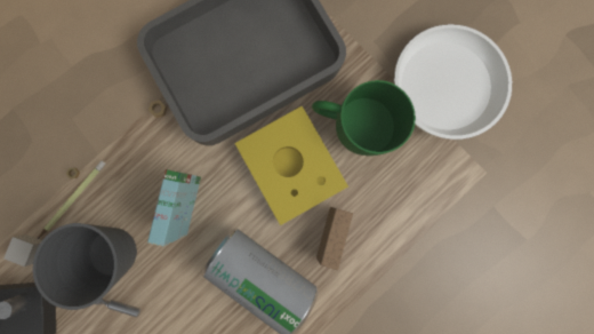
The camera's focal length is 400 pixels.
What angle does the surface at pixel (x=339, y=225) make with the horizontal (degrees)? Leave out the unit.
0
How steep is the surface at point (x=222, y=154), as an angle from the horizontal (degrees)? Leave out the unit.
0
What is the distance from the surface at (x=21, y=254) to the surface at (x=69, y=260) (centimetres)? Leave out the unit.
7
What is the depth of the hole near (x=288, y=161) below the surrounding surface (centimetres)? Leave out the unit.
2
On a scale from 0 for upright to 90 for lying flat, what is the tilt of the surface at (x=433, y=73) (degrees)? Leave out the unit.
90
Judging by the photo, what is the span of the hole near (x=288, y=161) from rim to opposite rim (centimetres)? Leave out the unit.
4
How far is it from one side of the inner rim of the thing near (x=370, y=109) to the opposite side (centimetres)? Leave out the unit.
8
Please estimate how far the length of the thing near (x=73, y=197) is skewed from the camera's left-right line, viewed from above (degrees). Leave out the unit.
51
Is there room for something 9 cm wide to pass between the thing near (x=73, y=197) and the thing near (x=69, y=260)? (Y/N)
N
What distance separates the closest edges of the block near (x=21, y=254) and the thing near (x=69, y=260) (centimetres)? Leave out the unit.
5
